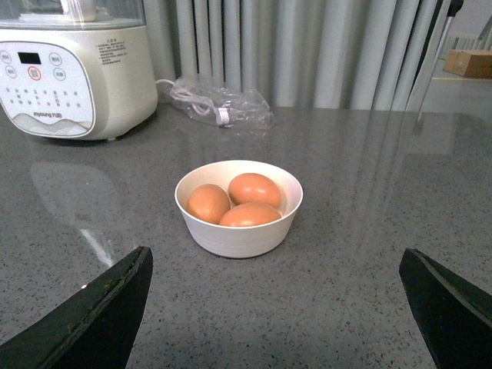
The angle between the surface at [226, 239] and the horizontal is 74 deg.
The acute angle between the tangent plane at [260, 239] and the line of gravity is 15 deg.
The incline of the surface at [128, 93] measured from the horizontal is 88 deg.
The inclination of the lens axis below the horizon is 30 deg.
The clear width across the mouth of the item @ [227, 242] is 11.2 cm.
